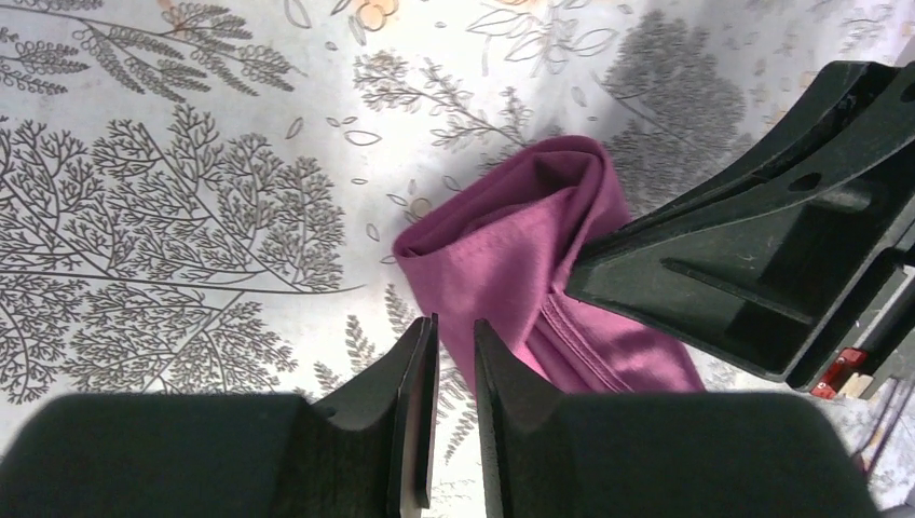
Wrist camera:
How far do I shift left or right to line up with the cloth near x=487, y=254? Close to 0.4 in right.
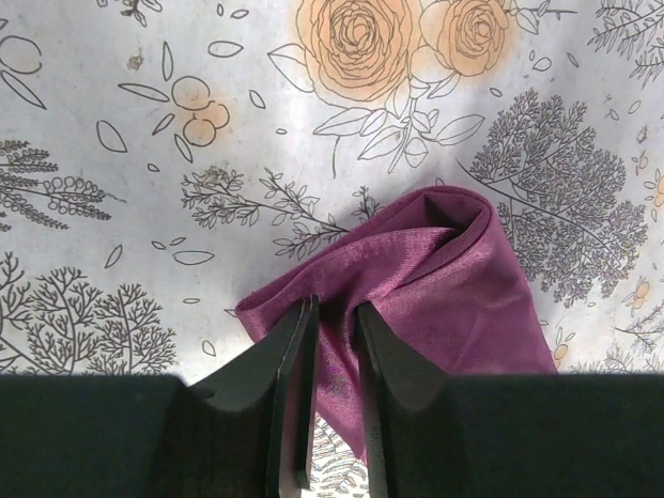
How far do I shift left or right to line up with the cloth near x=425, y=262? Close to 1.2 in right.
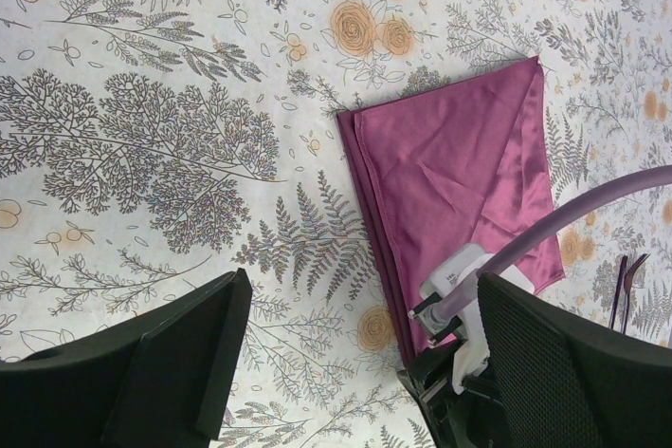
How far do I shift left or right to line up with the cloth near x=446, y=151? Close to 2.8 in right.
